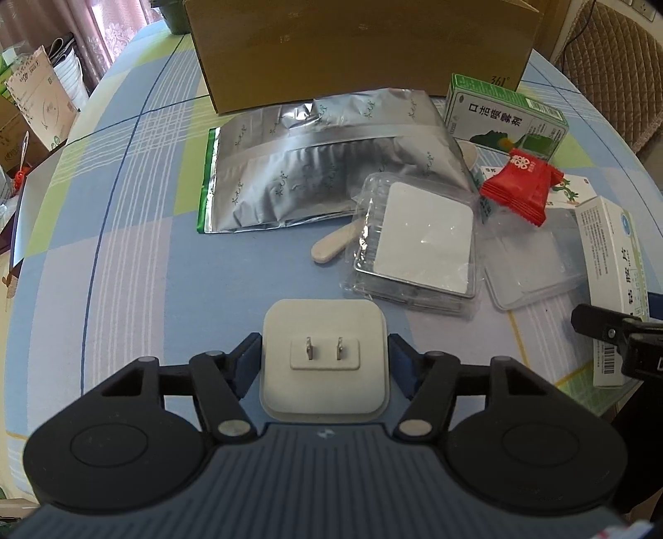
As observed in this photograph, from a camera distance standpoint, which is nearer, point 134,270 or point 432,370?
point 432,370

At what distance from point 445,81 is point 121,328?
34.0 cm

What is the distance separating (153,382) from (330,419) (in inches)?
2.83

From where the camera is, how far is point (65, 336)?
15.7 centimetres

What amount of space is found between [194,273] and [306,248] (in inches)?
2.82

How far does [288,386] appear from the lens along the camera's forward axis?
119mm

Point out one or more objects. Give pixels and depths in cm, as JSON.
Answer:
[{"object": "checked tablecloth", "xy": [124, 257], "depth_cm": 18.6}]

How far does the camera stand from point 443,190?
16.9 cm

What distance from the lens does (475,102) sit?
20.0 centimetres

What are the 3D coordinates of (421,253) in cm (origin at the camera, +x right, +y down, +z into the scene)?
(4.7, -0.7, 15.2)

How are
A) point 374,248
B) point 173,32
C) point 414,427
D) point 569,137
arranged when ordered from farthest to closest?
point 173,32 → point 569,137 → point 374,248 → point 414,427

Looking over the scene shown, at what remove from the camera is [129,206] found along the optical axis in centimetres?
20.8

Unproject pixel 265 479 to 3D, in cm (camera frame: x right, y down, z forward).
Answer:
(-1.1, 3.8, 4.6)

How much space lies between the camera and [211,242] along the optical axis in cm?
19.0

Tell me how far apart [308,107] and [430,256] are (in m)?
0.110

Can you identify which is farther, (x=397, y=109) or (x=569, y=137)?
(x=569, y=137)

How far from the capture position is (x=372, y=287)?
15.8cm

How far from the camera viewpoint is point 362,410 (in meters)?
0.116
